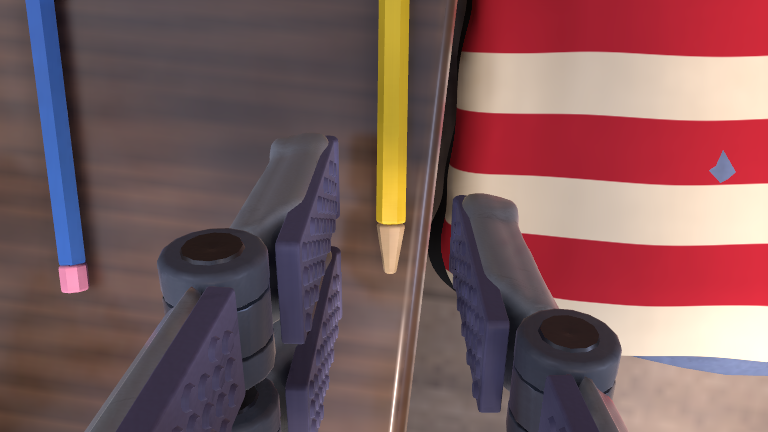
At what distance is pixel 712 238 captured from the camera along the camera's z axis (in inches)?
19.41

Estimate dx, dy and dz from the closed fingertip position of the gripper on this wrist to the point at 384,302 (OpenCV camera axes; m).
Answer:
(-0.002, 0.014, 0.058)

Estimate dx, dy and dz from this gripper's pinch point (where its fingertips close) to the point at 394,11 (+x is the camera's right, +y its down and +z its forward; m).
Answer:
(0.001, -0.064, 0.041)

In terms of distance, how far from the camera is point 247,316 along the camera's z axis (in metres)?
0.09

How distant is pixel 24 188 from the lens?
0.20m

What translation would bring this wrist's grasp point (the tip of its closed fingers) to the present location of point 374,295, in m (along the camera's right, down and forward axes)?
(-0.005, 0.012, 0.058)

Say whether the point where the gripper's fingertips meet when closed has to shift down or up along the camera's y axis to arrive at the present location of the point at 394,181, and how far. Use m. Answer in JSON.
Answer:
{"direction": "up", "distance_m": 0.020}

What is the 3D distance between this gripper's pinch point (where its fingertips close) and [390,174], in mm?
51

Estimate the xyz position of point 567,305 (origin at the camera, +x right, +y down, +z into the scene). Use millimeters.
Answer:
(140, 68, 512)

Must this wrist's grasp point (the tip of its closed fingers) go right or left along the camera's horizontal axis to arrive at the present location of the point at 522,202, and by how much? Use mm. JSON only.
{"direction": "right", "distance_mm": 103}

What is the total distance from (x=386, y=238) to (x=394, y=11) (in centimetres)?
5.9

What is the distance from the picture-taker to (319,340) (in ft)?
0.40

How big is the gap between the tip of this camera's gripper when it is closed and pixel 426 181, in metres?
0.06

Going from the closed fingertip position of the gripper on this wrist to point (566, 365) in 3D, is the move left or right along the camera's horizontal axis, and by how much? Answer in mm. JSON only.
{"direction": "right", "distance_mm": 23}

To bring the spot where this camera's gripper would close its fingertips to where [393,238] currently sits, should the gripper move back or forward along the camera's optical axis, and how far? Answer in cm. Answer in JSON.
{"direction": "forward", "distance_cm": 4.9}

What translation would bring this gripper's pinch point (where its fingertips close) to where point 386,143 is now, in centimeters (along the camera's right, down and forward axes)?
(-0.2, -3.0, 4.6)

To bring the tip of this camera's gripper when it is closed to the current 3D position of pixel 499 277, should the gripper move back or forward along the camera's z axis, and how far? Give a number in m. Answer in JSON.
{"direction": "back", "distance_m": 0.021}

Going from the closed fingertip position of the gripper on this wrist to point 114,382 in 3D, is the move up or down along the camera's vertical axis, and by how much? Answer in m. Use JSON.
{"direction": "down", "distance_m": 0.039}
